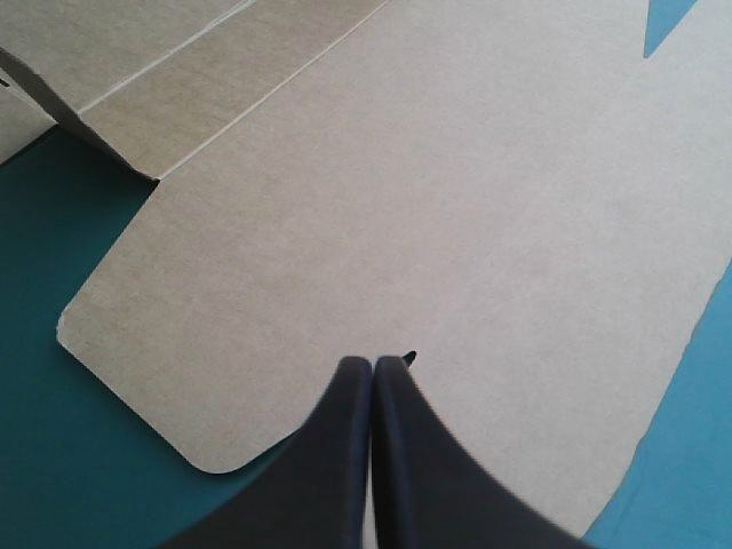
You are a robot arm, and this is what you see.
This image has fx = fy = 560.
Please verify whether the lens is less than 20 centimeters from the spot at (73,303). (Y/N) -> N
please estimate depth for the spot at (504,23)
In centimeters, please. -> about 41.7 centimeters
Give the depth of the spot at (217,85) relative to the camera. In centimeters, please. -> about 37.6 centimeters
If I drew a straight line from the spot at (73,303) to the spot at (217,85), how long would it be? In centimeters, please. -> about 17.0 centimeters
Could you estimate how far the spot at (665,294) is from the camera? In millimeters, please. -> about 289 millimeters
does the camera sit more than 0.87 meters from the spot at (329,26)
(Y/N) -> N
